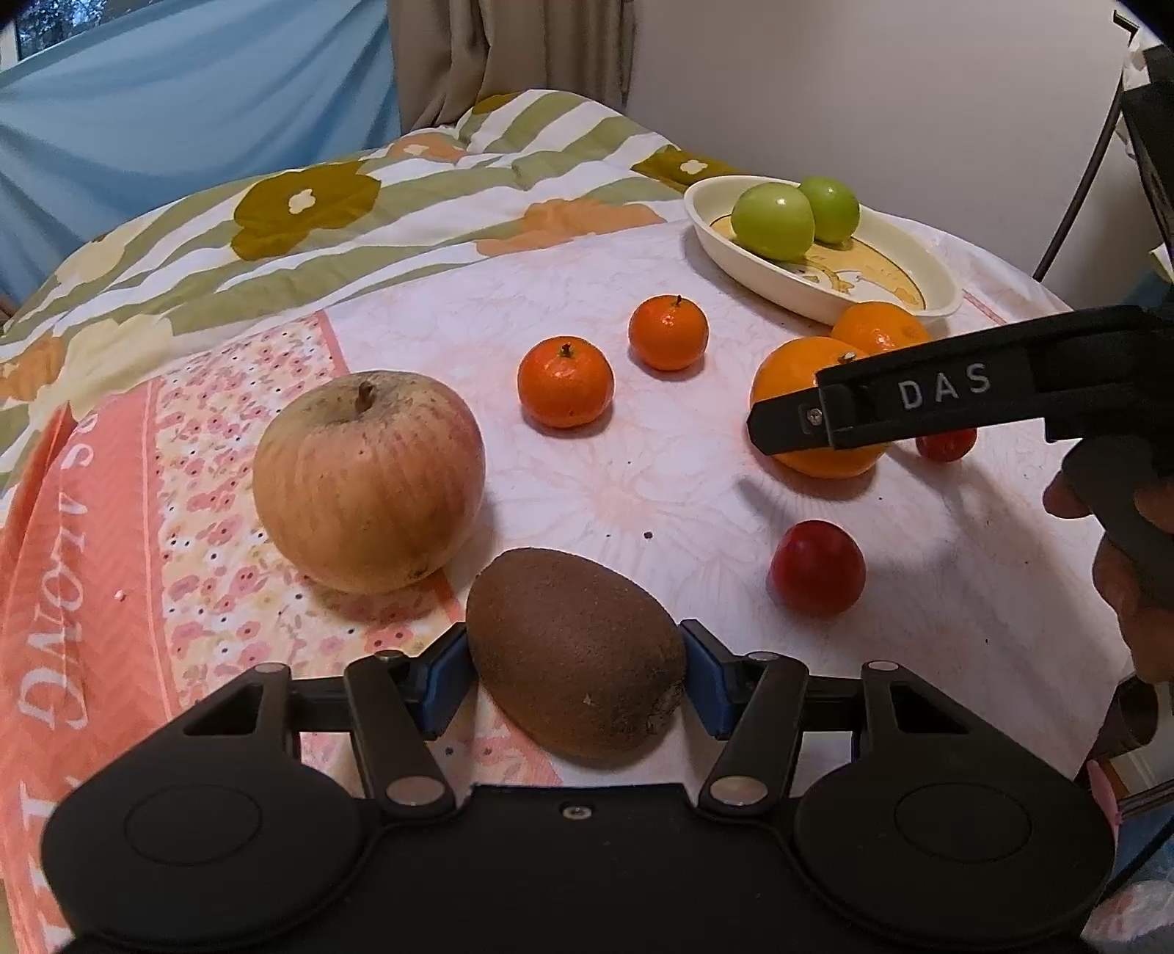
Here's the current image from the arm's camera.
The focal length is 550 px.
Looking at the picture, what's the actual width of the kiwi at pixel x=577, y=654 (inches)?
2.4 in
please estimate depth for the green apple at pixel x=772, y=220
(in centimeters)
28.8 cm
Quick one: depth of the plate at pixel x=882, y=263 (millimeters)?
338 mm
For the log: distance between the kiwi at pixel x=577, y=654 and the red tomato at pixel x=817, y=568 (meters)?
0.085 m
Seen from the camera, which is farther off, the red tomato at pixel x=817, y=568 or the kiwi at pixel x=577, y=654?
The red tomato
